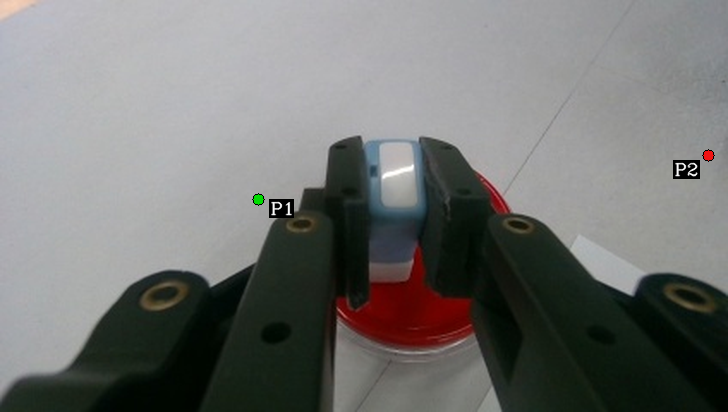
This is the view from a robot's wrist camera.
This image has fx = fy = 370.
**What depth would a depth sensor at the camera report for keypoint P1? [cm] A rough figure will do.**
16 cm

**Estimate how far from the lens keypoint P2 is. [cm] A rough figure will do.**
16 cm

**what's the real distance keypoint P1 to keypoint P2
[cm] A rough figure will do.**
20 cm

